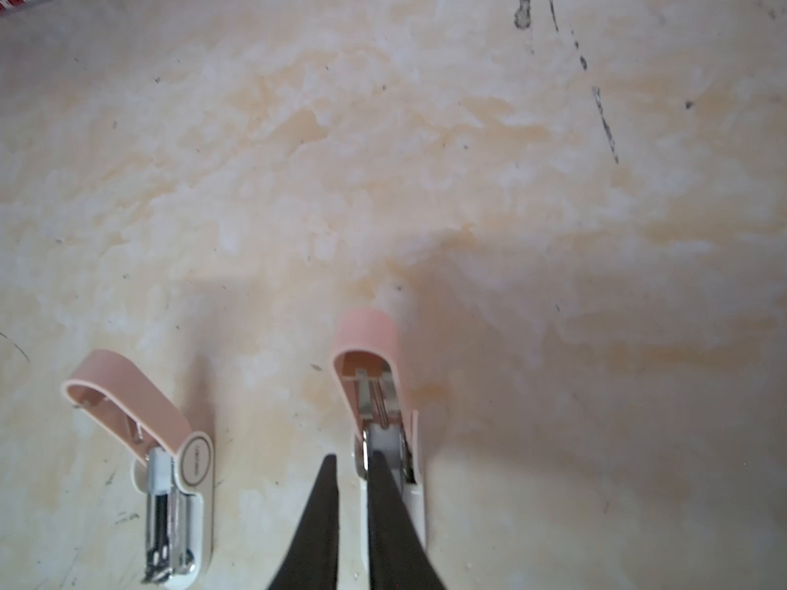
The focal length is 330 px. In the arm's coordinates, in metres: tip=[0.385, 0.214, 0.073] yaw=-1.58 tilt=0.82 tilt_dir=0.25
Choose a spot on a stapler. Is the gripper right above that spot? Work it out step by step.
Stapler: pixel (369, 333)
Where the gripper would land: (374, 455)
Offset right in the picture ≈ 0.009 m
Offset up in the picture ≈ 0.038 m
Picture right, in the arm's axes = (cos(yaw), sin(yaw)) = (cos(-1.58), sin(-1.58)) = (-0.009, -1.000)
Picture up, in the arm's axes = (-sin(yaw), cos(yaw)) = (1.000, -0.009)
Move = offset right × picture right + offset up × picture up = 0.009 × (-0.009, -1.000) + 0.038 × (1.000, -0.009) = (0.038, -0.009) m
Target = tip + move = (0.385, 0.214) + (0.038, -0.009) = (0.423, 0.205) m
Length of the move = √(0.038² + (-0.009)²) = 0.039 m
Lined up (within 0.02 m)? 0.039 ≥ 0.02, so no
